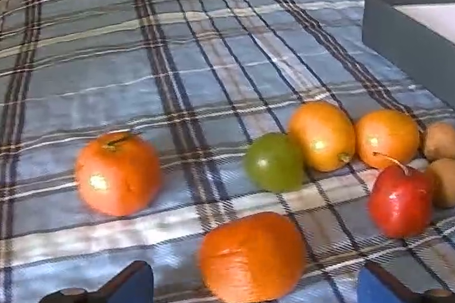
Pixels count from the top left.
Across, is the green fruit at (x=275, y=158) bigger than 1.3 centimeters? yes
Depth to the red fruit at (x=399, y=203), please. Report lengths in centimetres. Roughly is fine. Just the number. 18
